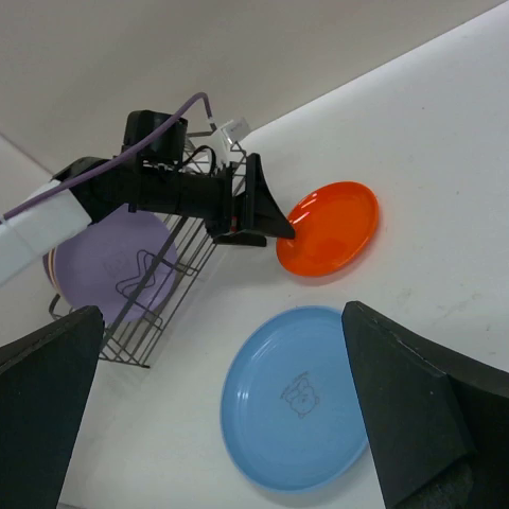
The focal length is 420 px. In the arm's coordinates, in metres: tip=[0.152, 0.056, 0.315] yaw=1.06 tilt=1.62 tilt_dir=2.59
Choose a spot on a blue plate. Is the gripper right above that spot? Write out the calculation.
Blue plate: pixel (294, 432)
Going straight down, the gripper lands at: (473, 492)
Offset right in the image ≈ -0.147 m
Offset up in the image ≈ 0.079 m
Image right, in the arm's axes = (cos(yaw), sin(yaw)) = (cos(1.06), sin(1.06)) = (0.489, 0.872)
Image up, in the arm's axes = (-sin(yaw), cos(yaw)) = (-0.872, 0.489)
Move = offset right * image right + offset up * image up = -0.147 * (0.489, 0.872) + 0.079 * (-0.872, 0.489) = (-0.141, -0.090) m
New position = tip + move = (0.152, 0.056) + (-0.141, -0.090) = (0.011, -0.034) m
Length of the move = sqrt((-0.141)^2 + (-0.090)^2) = 0.167 m
Lined up (within 0.02 m)? 0.167 >= 0.02, so no
